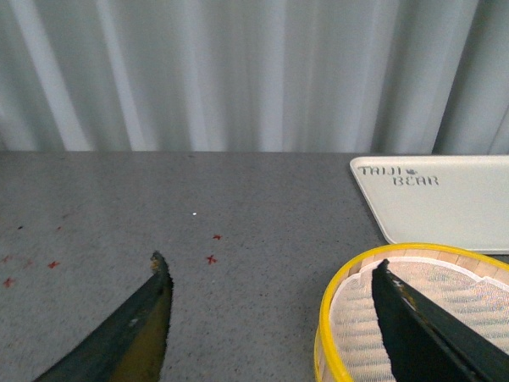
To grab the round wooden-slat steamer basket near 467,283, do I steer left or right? right
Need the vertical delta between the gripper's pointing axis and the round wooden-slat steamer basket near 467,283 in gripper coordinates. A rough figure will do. down: 17 centimeters
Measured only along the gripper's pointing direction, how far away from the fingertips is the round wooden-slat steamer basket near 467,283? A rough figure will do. 19 centimeters
